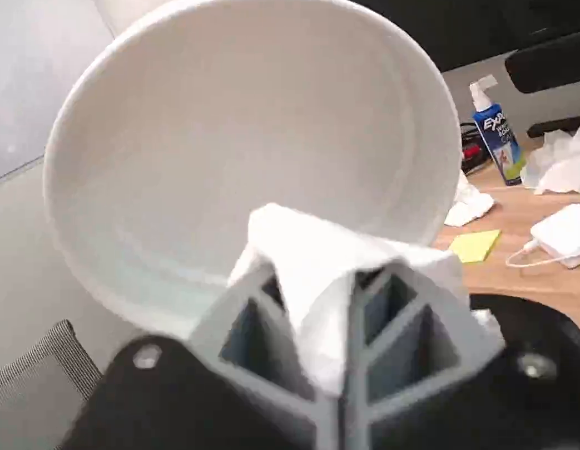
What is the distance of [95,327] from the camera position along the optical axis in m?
2.458

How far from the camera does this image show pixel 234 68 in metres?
0.209

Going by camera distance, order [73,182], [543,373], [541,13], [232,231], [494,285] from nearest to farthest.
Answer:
[543,373], [73,182], [232,231], [494,285], [541,13]

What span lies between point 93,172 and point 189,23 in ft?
0.244

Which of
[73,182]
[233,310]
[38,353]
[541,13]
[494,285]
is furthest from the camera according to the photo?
[38,353]

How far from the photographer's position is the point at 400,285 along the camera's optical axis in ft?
0.360

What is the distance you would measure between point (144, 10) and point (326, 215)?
6.828 ft

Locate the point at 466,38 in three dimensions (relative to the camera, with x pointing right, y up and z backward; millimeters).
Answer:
(307, 314, -881)

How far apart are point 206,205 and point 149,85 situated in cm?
7.3

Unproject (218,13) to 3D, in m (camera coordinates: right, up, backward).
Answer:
(-0.026, 0.072, -0.182)

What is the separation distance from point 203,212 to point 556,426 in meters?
0.208

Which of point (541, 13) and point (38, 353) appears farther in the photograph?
point (38, 353)

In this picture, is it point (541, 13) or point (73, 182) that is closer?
point (73, 182)

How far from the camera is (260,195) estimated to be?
0.862ft

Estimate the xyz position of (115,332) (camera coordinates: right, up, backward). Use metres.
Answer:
(-0.764, -0.481, -2.498)

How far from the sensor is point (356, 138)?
0.248 m

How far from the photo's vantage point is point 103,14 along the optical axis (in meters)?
2.419

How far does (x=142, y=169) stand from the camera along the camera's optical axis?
9.15 inches

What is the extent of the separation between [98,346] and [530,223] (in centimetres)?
213.5

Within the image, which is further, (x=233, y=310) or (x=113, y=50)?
(x=113, y=50)

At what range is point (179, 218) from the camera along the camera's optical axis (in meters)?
0.257

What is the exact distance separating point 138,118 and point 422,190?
13.1cm

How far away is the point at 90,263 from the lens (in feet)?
0.779
